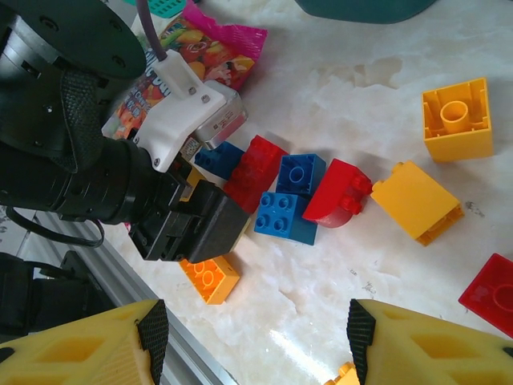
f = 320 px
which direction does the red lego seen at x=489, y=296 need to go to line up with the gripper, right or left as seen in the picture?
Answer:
Left.
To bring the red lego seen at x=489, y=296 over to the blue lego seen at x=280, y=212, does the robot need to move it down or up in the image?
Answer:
Up.
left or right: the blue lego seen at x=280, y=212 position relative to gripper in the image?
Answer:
Right.
